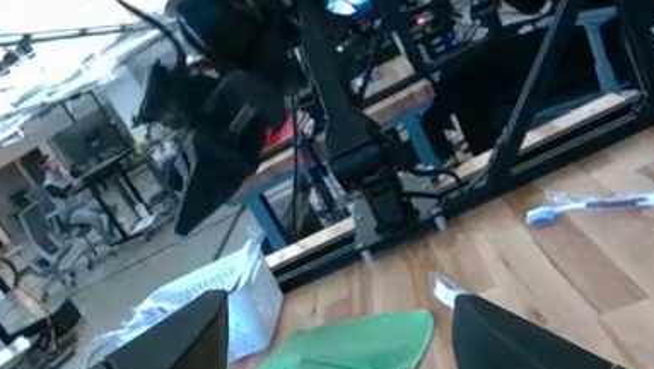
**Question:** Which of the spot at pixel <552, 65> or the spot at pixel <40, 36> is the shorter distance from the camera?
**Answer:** spot at pixel <552, 65>

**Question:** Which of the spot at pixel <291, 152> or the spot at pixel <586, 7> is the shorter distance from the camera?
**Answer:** spot at pixel <586, 7>

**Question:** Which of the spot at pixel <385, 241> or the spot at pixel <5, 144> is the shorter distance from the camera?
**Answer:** spot at pixel <385, 241>

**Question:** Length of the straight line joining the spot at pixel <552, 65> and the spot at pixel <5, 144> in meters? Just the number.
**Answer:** 5.34

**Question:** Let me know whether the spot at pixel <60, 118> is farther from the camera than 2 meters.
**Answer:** yes

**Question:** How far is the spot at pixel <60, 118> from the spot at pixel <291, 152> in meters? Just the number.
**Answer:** 4.18

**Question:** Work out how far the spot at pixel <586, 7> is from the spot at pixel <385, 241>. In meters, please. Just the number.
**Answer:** 0.37

